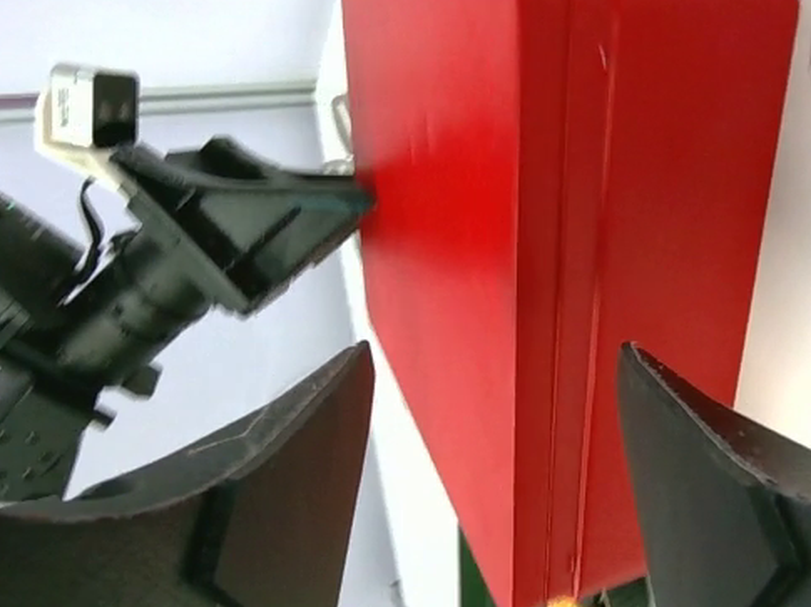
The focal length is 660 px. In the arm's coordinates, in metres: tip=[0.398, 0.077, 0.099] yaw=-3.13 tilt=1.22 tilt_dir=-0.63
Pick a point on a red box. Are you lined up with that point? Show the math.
Red box: at (564, 122)
Spot straight below the gripper: (780, 307)
Offset right in the image: about -0.007 m
Offset up in the image: about 0.052 m
Image right, in the arm's axes = (cos(yaw), sin(yaw)) = (cos(-3.13), sin(-3.13)) = (-1.000, -0.012)
Image up, in the arm's axes = (-sin(yaw), cos(yaw)) = (0.012, -1.000)
Move = offset right * image right + offset up * image up = -0.007 * (-1.000, -0.012) + 0.052 * (0.012, -1.000) = (0.008, -0.052) m
Target = tip + move = (0.398, 0.077) + (0.008, -0.052) = (0.406, 0.025) m
Distance to move = sqrt(0.008^2 + (-0.052)^2) = 0.053 m
Lined up (within 0.02 m)? 0.053 >= 0.02, so no
